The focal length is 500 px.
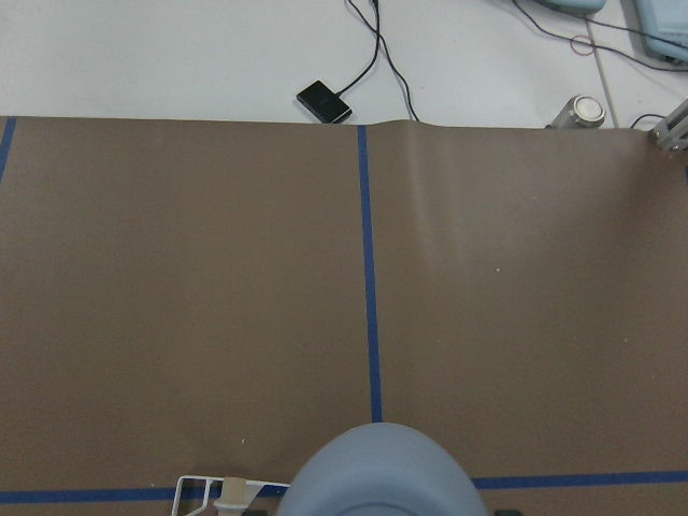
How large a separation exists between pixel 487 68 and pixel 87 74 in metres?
0.59

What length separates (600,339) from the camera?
522 mm

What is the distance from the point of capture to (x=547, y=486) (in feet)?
1.54

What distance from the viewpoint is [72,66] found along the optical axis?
706mm

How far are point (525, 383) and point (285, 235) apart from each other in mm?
290

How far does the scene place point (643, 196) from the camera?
1.928 ft

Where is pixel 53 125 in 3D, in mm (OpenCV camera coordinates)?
(-331, -154, 567)

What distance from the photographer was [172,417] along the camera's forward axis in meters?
0.47

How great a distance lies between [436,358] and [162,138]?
1.278ft

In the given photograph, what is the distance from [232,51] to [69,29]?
0.24 m

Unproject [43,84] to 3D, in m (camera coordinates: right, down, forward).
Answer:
(-0.417, -0.244, 0.691)

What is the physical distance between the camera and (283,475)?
456 mm

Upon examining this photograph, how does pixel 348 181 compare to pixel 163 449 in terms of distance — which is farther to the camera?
pixel 348 181

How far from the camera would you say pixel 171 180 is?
0.55 m

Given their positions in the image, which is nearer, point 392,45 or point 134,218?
point 134,218

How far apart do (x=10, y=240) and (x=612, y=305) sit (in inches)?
25.15

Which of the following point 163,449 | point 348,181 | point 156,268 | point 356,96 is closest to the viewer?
point 163,449

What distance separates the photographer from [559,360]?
1.678 feet

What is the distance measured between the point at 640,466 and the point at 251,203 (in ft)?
1.55

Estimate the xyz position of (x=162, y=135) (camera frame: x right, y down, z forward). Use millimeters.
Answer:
(-207, -142, 571)

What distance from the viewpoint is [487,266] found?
0.54 metres

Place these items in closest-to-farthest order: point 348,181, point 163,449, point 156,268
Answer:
point 163,449 → point 156,268 → point 348,181

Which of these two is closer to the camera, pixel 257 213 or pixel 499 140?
pixel 257 213
